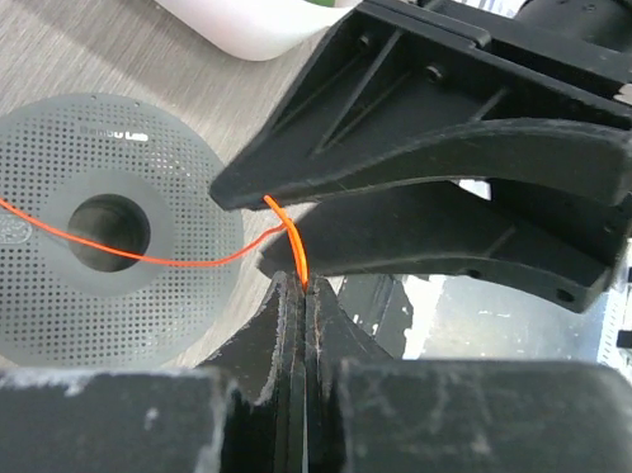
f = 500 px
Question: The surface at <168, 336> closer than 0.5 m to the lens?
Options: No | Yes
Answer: Yes

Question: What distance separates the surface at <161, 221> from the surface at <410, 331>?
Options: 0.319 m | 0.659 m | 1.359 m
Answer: 0.319 m

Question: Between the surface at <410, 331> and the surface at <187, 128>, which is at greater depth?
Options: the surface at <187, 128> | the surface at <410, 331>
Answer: the surface at <410, 331>

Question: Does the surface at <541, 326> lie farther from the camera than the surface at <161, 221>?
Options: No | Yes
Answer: Yes

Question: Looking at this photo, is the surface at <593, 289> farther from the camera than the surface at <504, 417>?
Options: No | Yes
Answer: Yes

